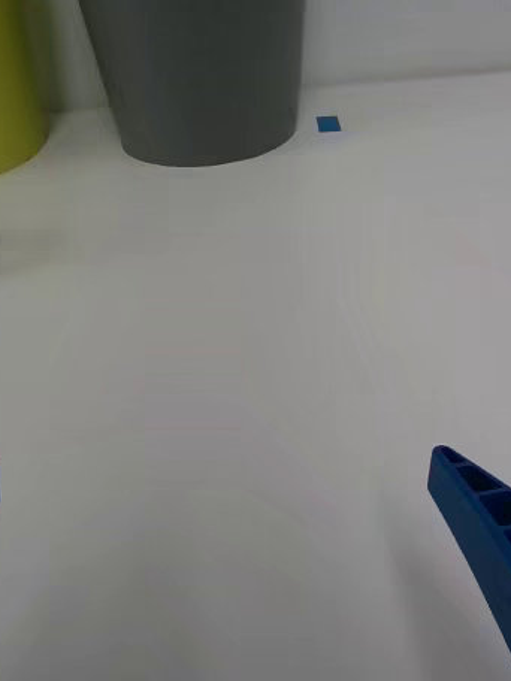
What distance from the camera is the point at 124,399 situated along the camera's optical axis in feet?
0.867

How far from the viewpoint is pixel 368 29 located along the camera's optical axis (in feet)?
1.832

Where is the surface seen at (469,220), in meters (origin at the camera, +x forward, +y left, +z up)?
(0.369, -0.133, 0.075)

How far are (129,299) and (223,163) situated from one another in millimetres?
183

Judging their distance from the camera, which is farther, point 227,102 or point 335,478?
point 227,102

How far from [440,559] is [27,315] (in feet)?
0.769

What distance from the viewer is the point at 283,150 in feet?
1.541

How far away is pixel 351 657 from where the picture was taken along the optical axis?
7.09 inches

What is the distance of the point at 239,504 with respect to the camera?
0.725 ft

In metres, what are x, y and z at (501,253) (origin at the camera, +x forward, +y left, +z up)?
(0.340, -0.139, 0.050)

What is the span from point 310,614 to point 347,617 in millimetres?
11

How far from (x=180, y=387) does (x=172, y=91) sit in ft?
0.827

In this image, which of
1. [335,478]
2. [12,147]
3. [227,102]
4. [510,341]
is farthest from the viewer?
[12,147]

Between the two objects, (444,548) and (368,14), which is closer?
(444,548)

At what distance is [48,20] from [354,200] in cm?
35.9

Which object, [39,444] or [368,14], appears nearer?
[39,444]

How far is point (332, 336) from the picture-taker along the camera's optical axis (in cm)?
29.1

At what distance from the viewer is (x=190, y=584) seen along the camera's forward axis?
0.651ft

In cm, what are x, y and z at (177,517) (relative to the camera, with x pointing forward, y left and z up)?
(21.7, 2.9, -6.4)

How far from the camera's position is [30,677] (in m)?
0.178

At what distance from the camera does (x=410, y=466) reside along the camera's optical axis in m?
0.231

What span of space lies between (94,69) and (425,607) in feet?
1.810

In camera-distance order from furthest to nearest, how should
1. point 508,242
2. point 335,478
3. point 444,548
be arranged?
1. point 508,242
2. point 335,478
3. point 444,548
